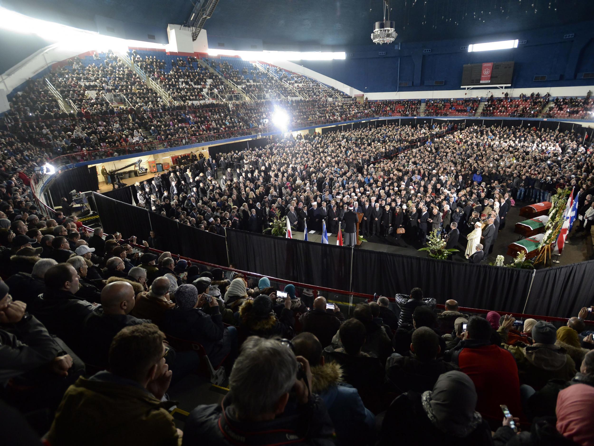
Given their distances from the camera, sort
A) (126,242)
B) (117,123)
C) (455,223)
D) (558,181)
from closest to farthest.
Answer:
(126,242), (455,223), (558,181), (117,123)

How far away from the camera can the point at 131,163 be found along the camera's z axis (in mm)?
21688

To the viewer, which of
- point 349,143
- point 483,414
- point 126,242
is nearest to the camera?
point 483,414

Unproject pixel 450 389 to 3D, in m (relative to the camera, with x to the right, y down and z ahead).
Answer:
(0.89, 0.97, 1.83)

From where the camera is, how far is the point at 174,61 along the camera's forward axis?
32.3 metres

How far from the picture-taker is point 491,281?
7.01 m

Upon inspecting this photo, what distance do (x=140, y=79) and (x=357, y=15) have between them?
2577 cm

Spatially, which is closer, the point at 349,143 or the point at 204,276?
the point at 204,276

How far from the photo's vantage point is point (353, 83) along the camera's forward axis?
48875 millimetres

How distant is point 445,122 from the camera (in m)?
39.1

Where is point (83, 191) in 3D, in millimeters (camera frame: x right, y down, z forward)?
(-10612, -1561, 15648)

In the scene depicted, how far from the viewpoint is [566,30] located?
1313 inches

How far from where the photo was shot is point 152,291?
3.35 meters

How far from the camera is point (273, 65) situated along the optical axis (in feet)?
148

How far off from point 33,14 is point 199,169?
15731mm

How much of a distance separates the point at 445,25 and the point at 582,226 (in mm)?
34883

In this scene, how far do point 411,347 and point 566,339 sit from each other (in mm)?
2345

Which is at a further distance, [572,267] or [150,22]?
[150,22]

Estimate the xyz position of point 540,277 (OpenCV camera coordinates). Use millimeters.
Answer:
(5224, 1167, 6742)

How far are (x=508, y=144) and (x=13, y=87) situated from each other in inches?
1307

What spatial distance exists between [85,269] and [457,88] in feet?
161

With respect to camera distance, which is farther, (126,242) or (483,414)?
(126,242)

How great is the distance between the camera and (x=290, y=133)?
31031 millimetres
